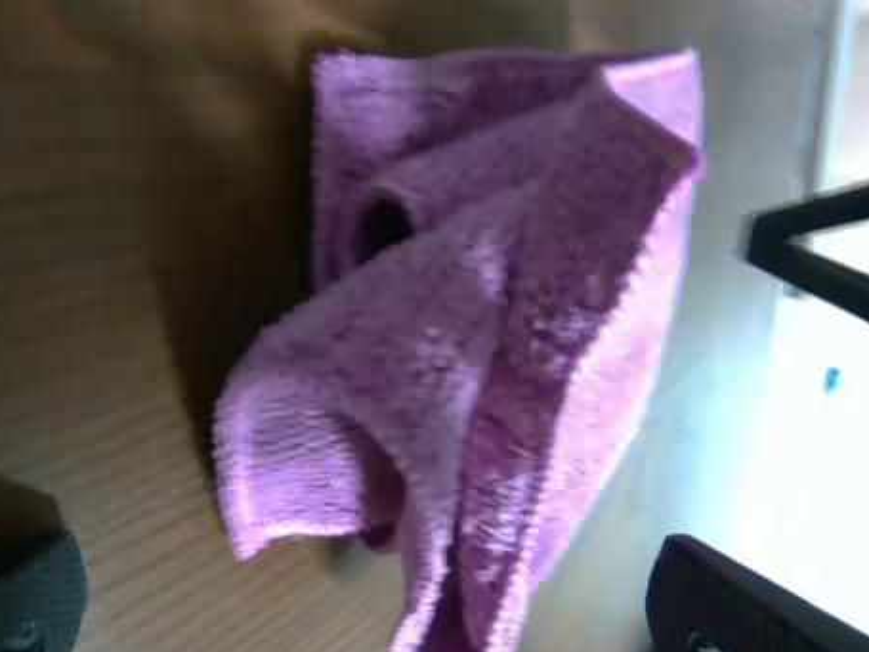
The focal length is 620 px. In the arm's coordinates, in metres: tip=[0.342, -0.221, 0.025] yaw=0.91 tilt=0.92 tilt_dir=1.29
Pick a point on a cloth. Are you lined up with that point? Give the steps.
Cloth: at (445, 400)
Spot straight below the gripper: (218, 508)
Error right in the picture ≈ 0.015 m
Error up in the picture ≈ 0.024 m
Picture right, in the arm's axes = (cos(yaw), sin(yaw)) = (cos(0.91), sin(0.91)) = (0.614, 0.790)
Picture up, in the arm's axes = (-sin(yaw), cos(yaw)) = (-0.790, 0.614)
Move = error right × picture right + error up × picture up = 0.015 × (0.614, 0.790) + 0.024 × (-0.790, 0.614) = (-0.010, 0.027) m
Goal = tip + move = (0.342, -0.221) + (-0.010, 0.027) = (0.332, -0.194) m
Distance to move = √((-0.010)² + 0.027²) = 0.029 m
Lined up (within 0.02 m)? 0.029 ≥ 0.02, so no
